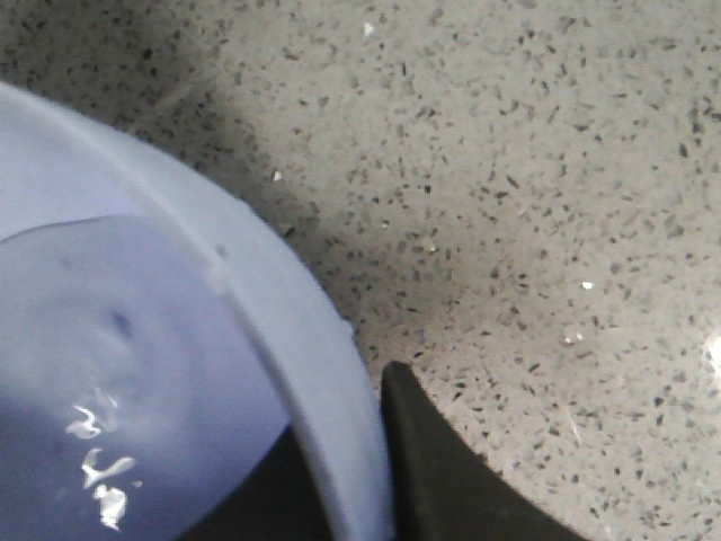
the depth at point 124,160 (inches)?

3.4 in

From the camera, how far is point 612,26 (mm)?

130 mm

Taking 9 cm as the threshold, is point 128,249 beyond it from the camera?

yes

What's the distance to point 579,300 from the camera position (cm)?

13.6 cm

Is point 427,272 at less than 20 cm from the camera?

yes

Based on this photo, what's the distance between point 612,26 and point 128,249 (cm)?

13.0 cm

